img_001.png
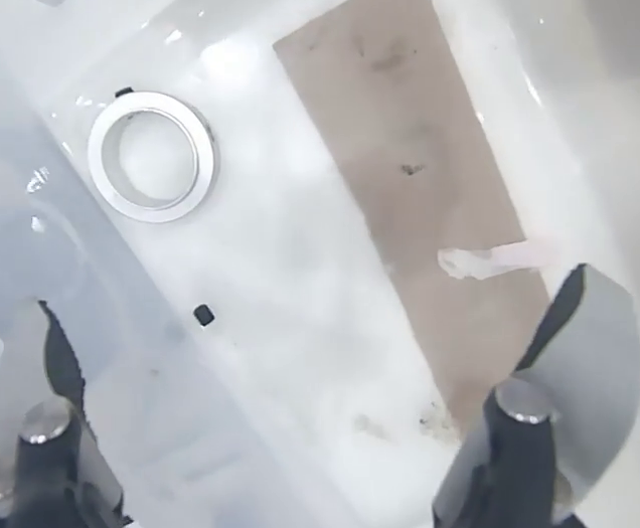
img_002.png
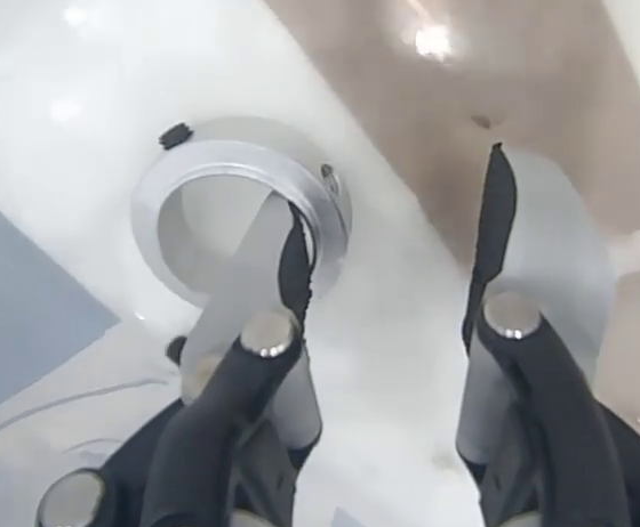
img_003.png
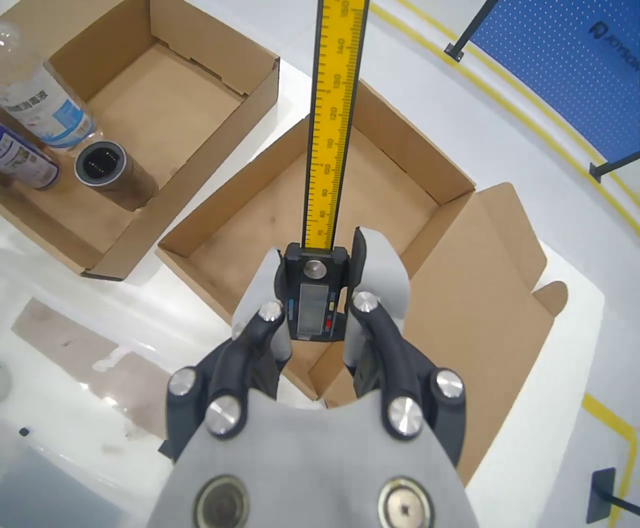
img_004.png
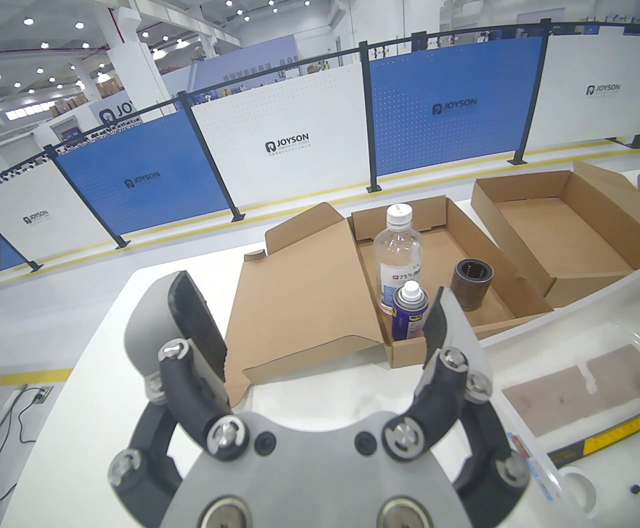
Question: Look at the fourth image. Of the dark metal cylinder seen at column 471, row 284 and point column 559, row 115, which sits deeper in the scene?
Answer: point column 559, row 115

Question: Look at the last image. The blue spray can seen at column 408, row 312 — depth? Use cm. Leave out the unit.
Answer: 29.8

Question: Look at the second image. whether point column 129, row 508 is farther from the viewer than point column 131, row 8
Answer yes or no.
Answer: No.

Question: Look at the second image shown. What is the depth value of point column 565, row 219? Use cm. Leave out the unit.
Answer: 9.3

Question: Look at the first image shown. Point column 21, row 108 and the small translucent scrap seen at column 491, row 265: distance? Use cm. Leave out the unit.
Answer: 20.2

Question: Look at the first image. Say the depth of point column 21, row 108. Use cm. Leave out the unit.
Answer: 17.8

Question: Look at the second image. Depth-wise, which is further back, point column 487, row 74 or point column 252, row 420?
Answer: point column 487, row 74

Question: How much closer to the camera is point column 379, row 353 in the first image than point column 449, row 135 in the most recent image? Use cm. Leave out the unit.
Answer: 191.4

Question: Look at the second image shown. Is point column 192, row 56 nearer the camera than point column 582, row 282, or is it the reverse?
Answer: point column 582, row 282

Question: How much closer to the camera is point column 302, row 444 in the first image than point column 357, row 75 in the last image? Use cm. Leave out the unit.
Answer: 159.4

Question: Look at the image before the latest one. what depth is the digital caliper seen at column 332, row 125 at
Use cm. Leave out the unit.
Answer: 8.8

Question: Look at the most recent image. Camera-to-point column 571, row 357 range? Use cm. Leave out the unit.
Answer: 29.3

